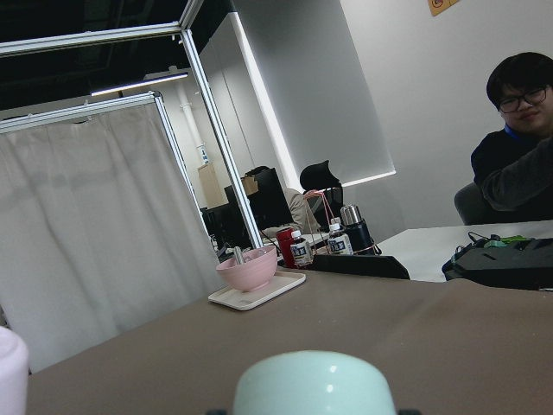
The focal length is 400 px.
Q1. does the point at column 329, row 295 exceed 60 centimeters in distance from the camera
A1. Yes.

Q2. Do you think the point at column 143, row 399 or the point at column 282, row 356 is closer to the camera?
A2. The point at column 282, row 356.

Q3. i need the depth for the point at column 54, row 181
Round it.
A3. 171 centimeters.

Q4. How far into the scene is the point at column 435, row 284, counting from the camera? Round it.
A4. 78 centimeters.

